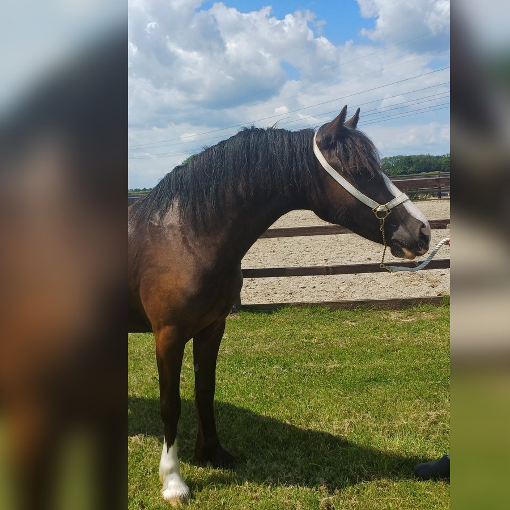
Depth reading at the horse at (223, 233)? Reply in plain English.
It's roughly 2.07 metres from the lens.
